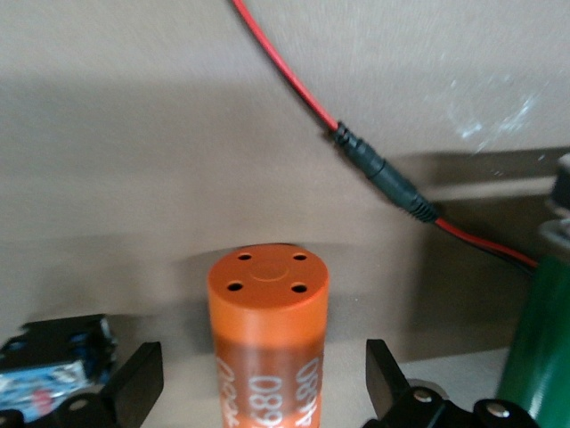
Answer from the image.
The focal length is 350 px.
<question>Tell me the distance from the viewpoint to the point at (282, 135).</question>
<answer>about 13.2 cm</answer>
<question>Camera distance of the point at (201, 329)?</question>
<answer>about 16.2 cm</answer>
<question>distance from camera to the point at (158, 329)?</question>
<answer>about 15.8 cm</answer>
